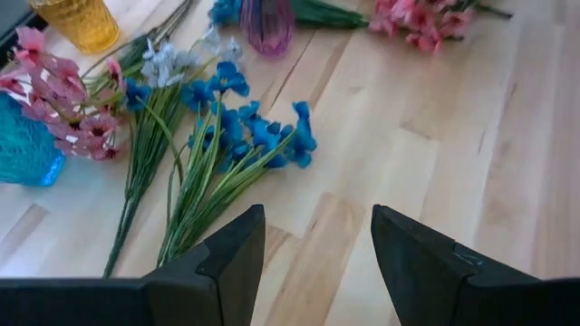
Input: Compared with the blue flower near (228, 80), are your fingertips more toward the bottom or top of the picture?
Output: bottom
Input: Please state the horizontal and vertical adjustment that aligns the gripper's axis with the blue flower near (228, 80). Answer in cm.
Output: left 6.2 centimeters; up 4.0 centimeters
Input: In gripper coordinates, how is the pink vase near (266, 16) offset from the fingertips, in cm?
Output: left 3.8 centimeters; up 9.7 centimeters; forward 24.0 centimeters
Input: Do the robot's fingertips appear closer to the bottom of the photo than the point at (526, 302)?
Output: no
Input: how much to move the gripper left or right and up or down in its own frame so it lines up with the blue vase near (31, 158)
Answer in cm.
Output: left 25.3 centimeters; down 3.1 centimeters
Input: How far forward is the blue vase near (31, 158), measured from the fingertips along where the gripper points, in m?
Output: 0.157 meters
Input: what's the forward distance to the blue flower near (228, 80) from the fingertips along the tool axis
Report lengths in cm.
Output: 14.9 centimeters
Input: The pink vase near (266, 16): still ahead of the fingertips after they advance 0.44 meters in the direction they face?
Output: no
